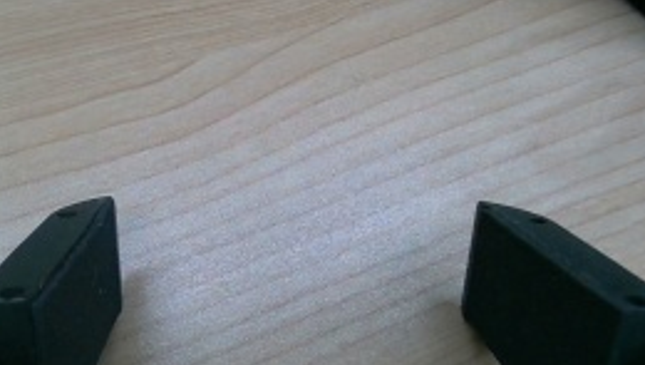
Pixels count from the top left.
**Question:** Please tell me the depth of the surface at <164, 222> as seen from the camera.
a. 699 millimetres
b. 382 millimetres
c. 208 millimetres
d. 114 millimetres
**Answer:** d

**Question:** How far away does the surface at <266, 324> sit from the point where this was shot?
a. 313 millimetres
b. 182 millimetres
c. 106 millimetres
**Answer:** c

**Question:** Distance of the surface at <33, 160> from camera < 200 millimetres?
a. No
b. Yes
**Answer:** b

**Question:** What is the true 3D distance from the surface at <544, 361> to the surface at <33, 160>?
a. 181 millimetres
b. 508 millimetres
c. 304 millimetres
d. 108 millimetres
**Answer:** d

**Question:** How far off is the surface at <21, 21> from whoever took this picture?
a. 137 millimetres
b. 77 millimetres
**Answer:** a

**Question:** What is the depth value of the surface at <579, 155>?
a. 138 millimetres
b. 602 millimetres
c. 288 millimetres
d. 66 millimetres
**Answer:** a

**Question:** In this picture, how far from the camera is the surface at <105, 361>?
a. 68 millimetres
b. 138 millimetres
c. 97 millimetres
**Answer:** c

**Question:** Need depth of the surface at <544, 361> from the camera.
a. 77 millimetres
b. 116 millimetres
c. 51 millimetres
d. 175 millimetres
**Answer:** a

